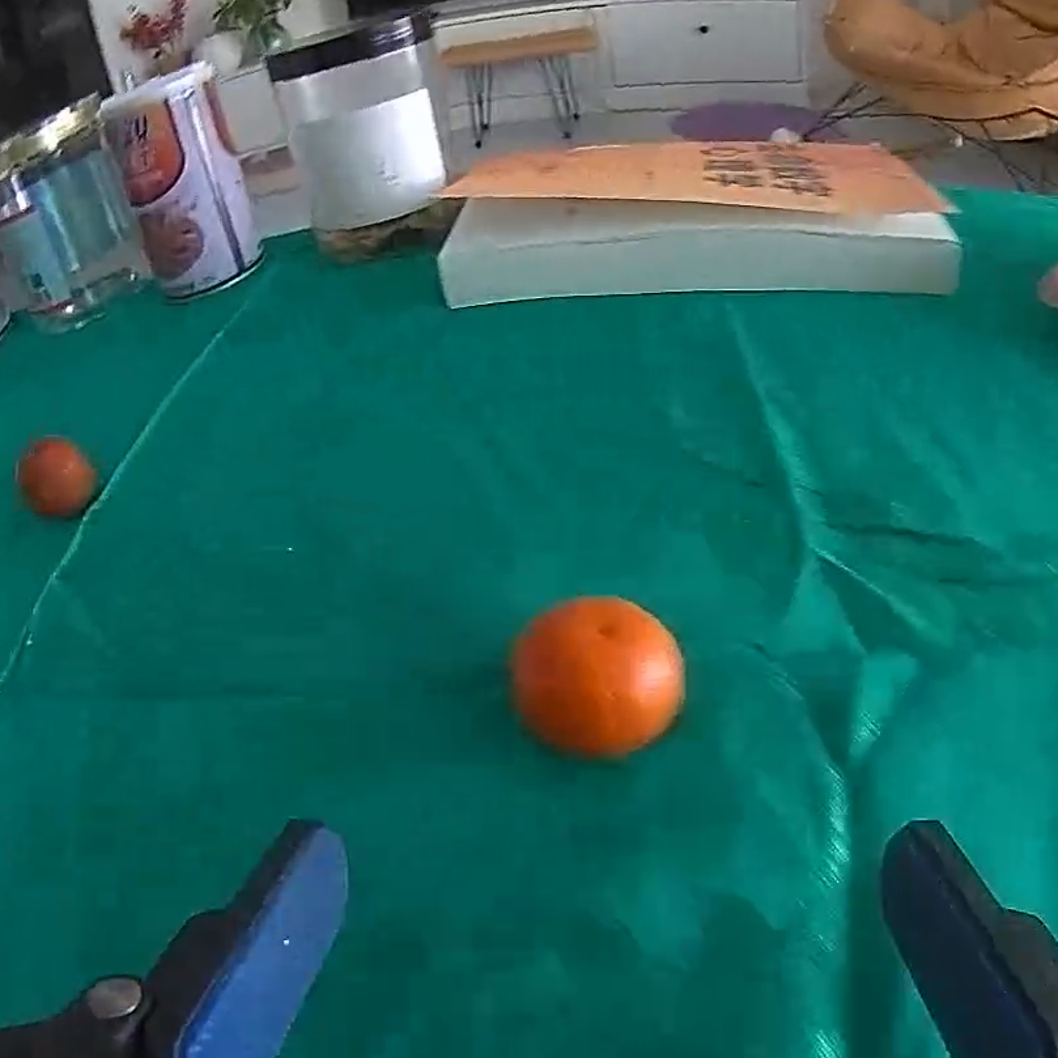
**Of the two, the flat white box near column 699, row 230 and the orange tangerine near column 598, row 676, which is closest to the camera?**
The orange tangerine

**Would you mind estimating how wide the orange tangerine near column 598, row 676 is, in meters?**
0.035 m

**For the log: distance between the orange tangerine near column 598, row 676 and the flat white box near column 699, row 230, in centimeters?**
20.3 cm

